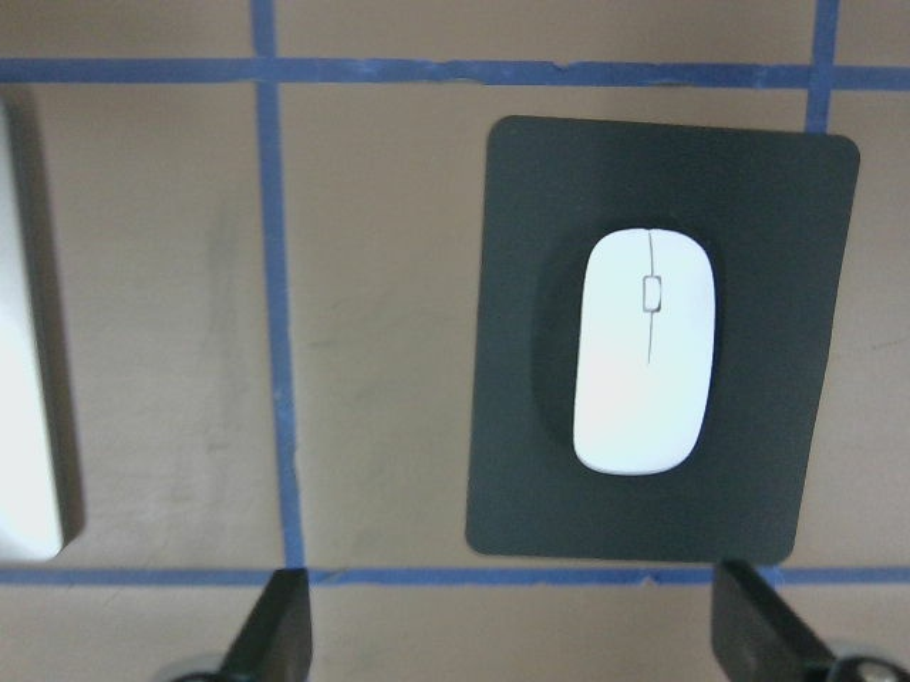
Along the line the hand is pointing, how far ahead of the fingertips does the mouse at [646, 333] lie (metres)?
0.129 metres
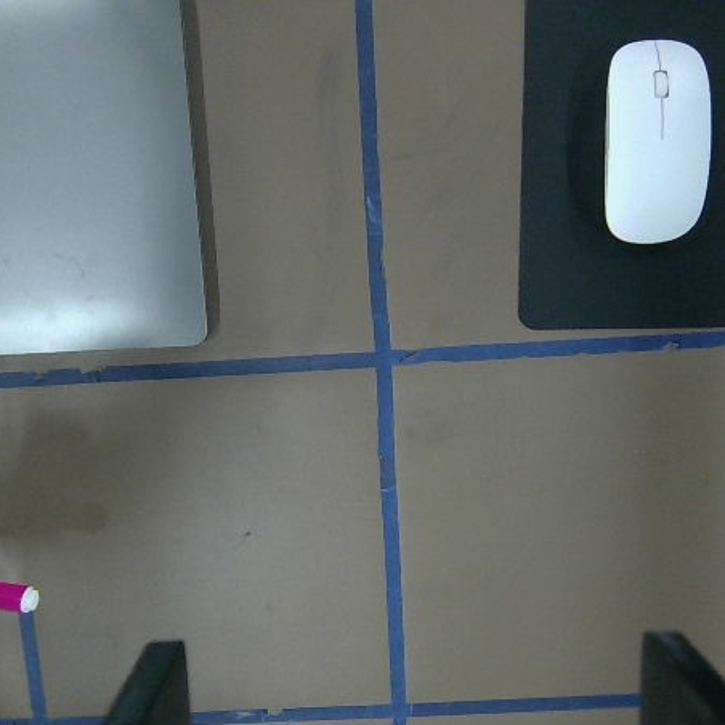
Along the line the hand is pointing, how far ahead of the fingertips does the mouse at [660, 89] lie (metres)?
0.279 metres
